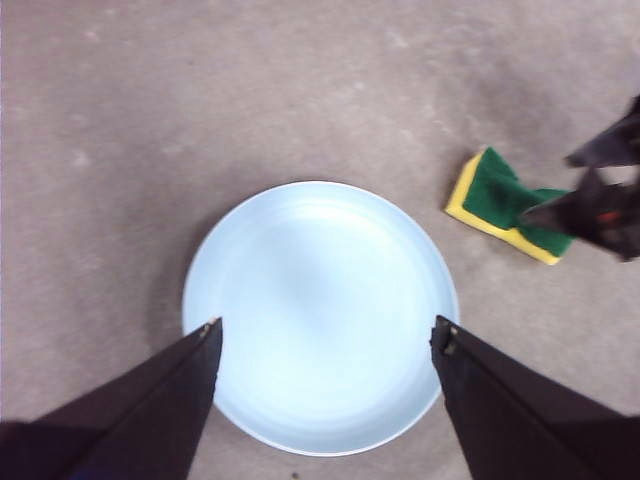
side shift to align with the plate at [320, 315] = Left 0.006m
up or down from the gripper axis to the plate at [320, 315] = Down
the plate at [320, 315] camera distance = 0.353m
